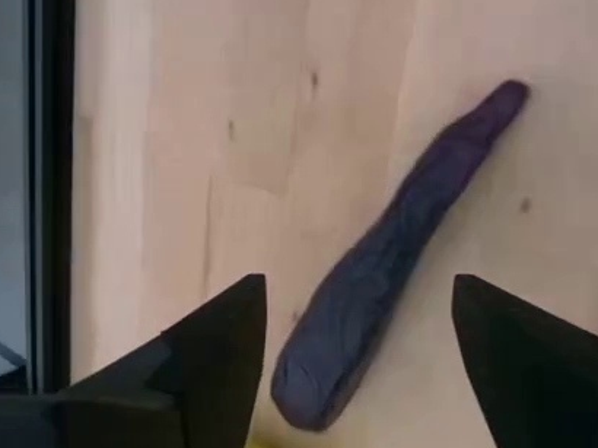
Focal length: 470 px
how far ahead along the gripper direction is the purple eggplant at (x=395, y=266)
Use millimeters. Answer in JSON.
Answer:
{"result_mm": 63}
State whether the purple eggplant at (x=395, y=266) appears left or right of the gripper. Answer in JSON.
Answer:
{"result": "right"}
